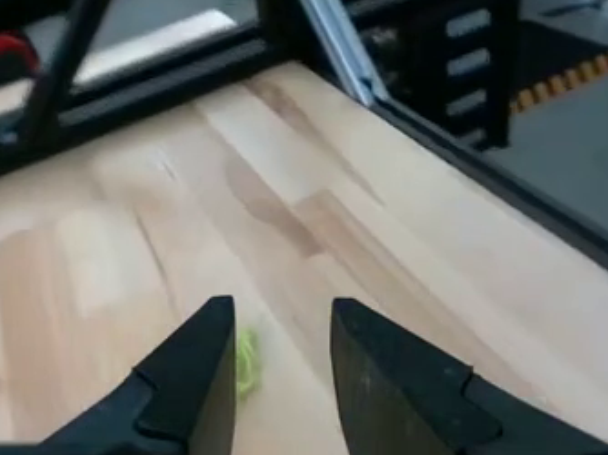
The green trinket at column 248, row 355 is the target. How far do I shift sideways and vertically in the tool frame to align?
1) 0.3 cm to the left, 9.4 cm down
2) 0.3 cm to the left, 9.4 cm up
1)

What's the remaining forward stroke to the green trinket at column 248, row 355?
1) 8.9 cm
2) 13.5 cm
2)

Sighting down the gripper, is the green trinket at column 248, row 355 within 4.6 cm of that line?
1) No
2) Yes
1)

